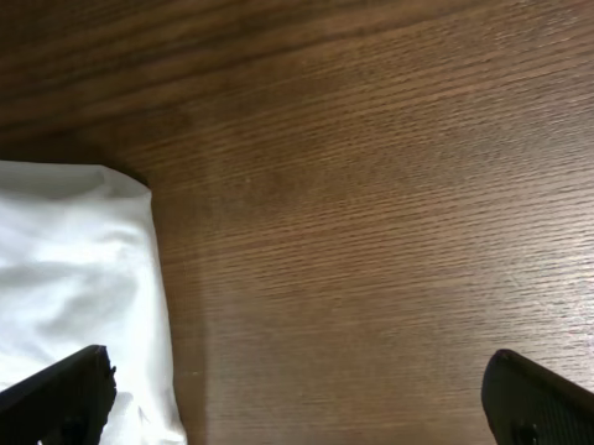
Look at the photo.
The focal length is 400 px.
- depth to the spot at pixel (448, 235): 165mm
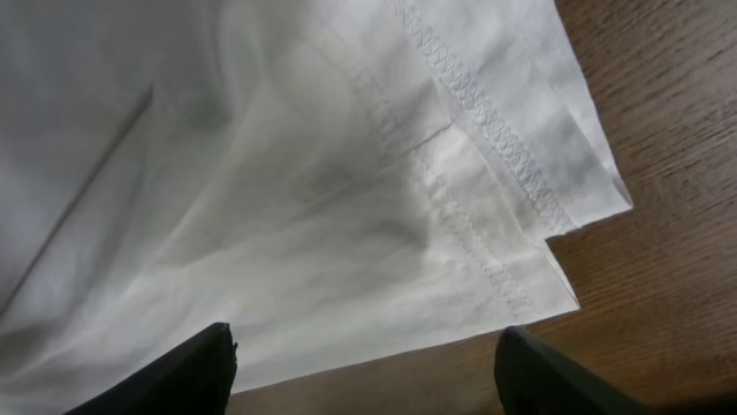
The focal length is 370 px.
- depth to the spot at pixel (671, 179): 101mm
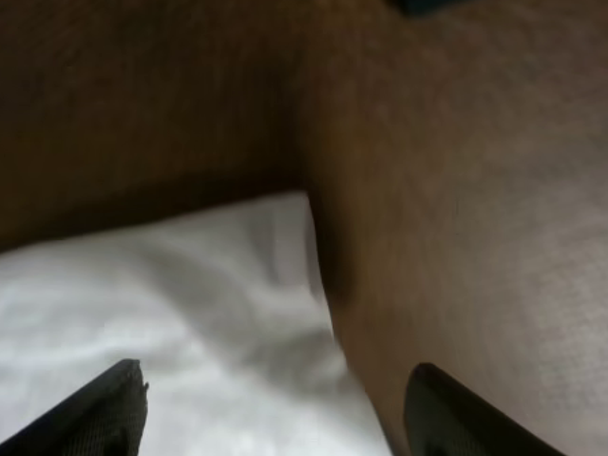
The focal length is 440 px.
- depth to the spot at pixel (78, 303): 129mm
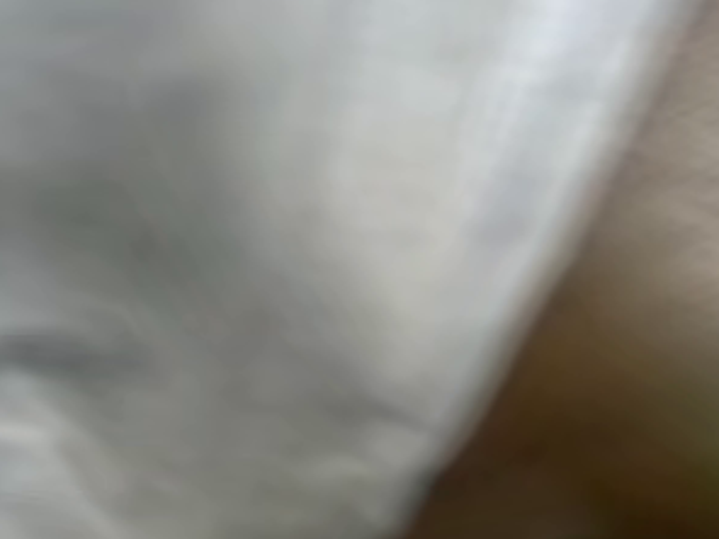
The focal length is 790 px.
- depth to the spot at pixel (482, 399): 143mm
